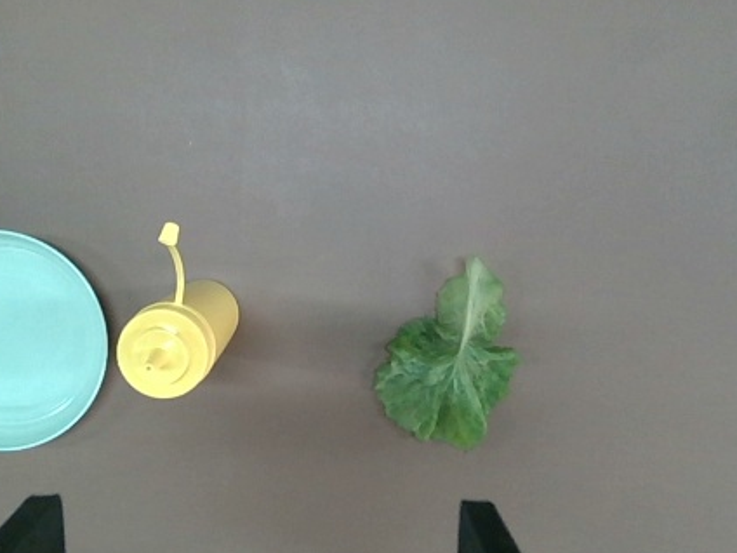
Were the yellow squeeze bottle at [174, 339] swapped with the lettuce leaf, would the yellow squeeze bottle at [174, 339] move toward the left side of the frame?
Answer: No
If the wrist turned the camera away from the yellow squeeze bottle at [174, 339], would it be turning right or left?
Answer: Right
